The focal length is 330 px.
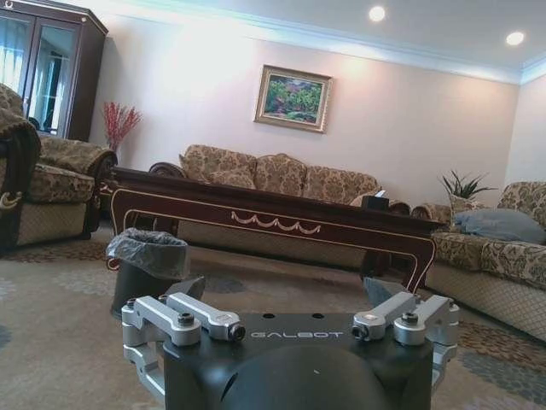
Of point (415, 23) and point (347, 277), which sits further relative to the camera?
point (415, 23)

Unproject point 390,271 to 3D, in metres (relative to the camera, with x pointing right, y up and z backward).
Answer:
(1.089, -0.575, -3.000)

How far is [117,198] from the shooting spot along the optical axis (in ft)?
5.300

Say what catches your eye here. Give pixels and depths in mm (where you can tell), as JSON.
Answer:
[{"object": "bin", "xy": [149, 266], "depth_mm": 1008}, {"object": "black tissue box", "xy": [374, 202]}]

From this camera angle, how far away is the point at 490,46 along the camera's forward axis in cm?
352.5

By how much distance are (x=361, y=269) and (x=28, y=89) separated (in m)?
3.524

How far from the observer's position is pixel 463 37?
3457 millimetres

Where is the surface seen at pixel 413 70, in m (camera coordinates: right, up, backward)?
(1.637, 1.555, -3.772)

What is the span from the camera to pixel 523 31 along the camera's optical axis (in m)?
3.221

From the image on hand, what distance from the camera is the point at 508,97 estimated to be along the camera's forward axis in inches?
150.34

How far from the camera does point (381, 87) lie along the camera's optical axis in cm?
375.7

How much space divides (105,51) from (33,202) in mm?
2663

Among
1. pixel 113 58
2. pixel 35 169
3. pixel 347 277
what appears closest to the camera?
pixel 35 169

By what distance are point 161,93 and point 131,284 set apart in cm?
315.8

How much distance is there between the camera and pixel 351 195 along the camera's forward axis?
339.4cm

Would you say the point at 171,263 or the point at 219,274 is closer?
the point at 171,263

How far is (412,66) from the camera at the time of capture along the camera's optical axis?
377.1 centimetres

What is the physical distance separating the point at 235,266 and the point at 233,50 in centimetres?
257.3
